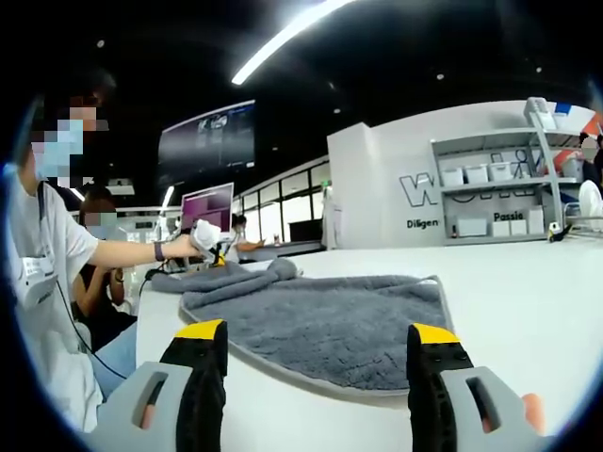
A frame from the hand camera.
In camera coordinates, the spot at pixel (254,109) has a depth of 2.5 ft.
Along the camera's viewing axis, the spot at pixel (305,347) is 0.6 ft out.
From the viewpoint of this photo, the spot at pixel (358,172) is 9.3 ft away.
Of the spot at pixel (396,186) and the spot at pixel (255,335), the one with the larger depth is the spot at pixel (396,186).
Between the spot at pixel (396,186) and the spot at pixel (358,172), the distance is 2.0 ft.
